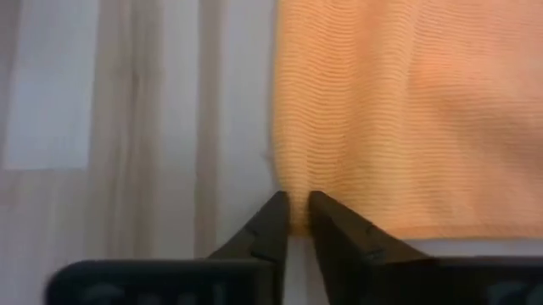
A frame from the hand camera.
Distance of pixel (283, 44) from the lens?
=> 4.4 inches
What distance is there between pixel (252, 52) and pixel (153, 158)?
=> 2.3 inches
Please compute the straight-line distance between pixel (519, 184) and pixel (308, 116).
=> 3.6 inches
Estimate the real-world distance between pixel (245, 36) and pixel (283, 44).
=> 0.7 inches
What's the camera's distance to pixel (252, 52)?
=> 4.5 inches
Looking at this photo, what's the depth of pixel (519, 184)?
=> 4.4 inches
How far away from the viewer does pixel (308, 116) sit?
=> 4.3 inches
